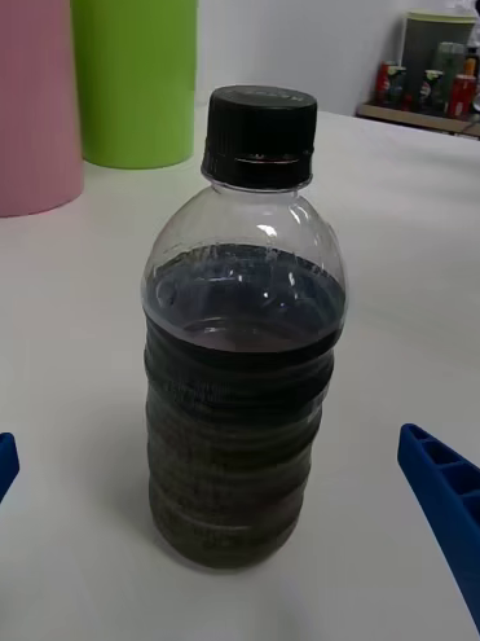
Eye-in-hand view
> How far away from the viewer does the spot at [246, 565] sit? In inches, please. Return JSON.
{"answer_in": 8.5}
> Give me the range from the camera to the spot at [233, 613]. In inches, please. Return JSON.
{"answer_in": 7.9}
> What is the depth value of the bottle located at [243, 337]? In inches, please. Return JSON.
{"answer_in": 5.8}
> How far off is the spot at [140, 518] from whoever took this picture? In inches, please. Return JSON.
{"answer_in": 9.1}
